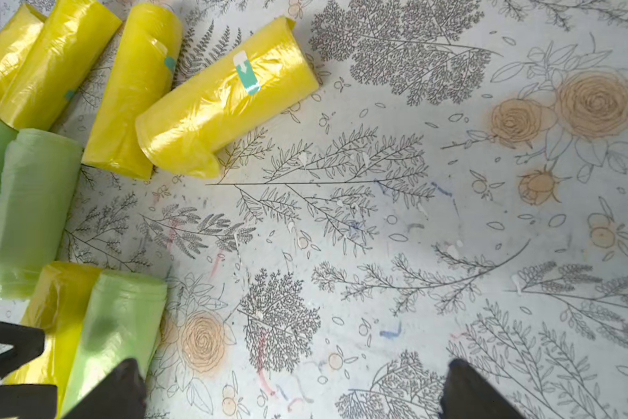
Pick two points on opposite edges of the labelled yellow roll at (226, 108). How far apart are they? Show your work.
True size ≈ 12.7 cm
Endpoints: (154, 164), (301, 51)
Size in the image = √((301 − 154)² + (164 − 51)²) = 185 px
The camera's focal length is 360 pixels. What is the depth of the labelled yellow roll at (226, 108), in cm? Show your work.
Distance = focal length × true size ÷ size in the image = 360 × 12.7 ÷ 185 = 24.7 cm
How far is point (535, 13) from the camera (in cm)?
22.7
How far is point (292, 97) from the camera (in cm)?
25.0
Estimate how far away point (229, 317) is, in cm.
25.6
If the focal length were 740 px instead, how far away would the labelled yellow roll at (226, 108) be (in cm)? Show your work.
Distance = focal length × true size ÷ size in the image = 740 × 12.7 ÷ 185 = 50.8 cm
